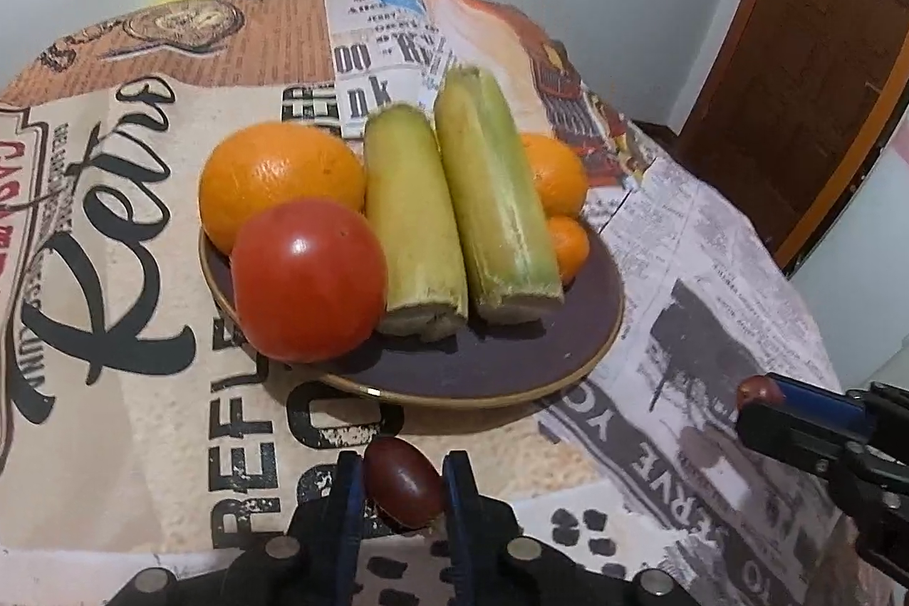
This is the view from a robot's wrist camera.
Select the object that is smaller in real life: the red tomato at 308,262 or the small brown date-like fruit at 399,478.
small brown date-like fruit
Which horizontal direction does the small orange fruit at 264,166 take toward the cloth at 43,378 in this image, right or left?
left
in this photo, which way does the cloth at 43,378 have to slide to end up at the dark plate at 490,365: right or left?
right
